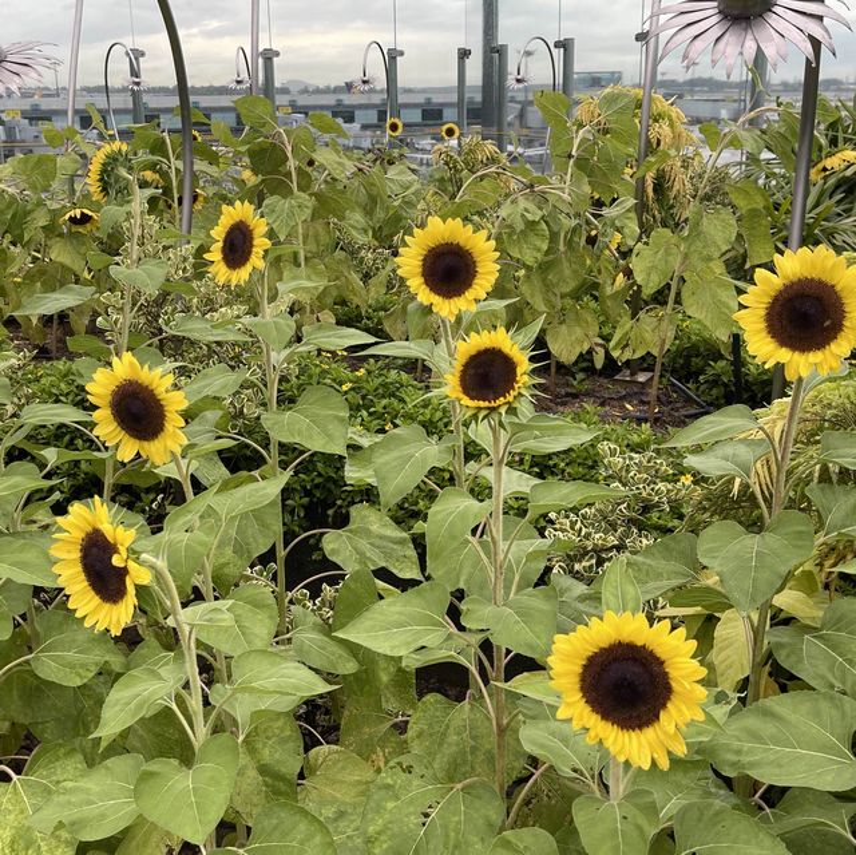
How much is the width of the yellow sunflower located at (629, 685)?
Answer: 0.5 feet
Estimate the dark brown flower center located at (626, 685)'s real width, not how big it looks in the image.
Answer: 0.3 feet
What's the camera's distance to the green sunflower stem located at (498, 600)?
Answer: 6.0 feet
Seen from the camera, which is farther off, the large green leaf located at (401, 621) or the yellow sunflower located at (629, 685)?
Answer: the large green leaf
